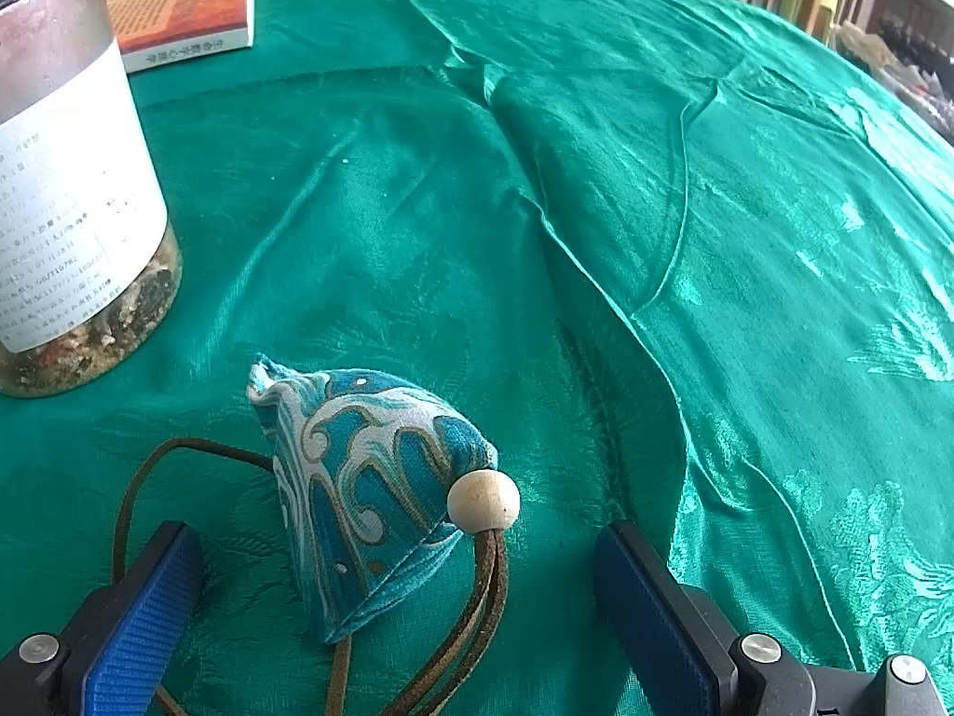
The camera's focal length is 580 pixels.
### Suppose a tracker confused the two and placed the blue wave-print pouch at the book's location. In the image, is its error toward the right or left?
left

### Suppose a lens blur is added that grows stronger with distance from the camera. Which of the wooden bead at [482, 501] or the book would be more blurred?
the book

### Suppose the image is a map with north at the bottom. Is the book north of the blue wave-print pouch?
no

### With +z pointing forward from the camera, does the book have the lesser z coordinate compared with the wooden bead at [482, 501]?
no

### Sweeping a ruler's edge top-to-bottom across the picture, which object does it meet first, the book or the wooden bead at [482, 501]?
the book

